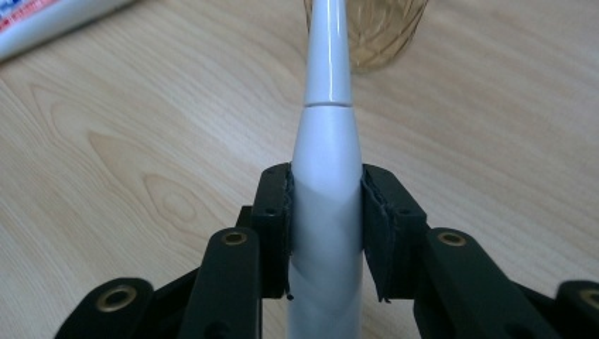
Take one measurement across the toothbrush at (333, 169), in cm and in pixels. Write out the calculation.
True size ≈ 2.2 cm
Opposite edges: (291, 169), (360, 169)
Apparent size = 360 − 291 = 69 px
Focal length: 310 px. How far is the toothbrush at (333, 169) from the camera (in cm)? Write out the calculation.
Distance from the camera = focal length × true size / apparent size = 310 × 2.2 / 69 = 9.9 cm
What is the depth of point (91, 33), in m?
0.239
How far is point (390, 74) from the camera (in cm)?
19.8
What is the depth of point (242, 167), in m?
0.189
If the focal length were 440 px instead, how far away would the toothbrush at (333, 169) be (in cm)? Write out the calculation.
Distance from the camera = focal length × true size / apparent size = 440 × 2.2 / 69 = 14.0 cm
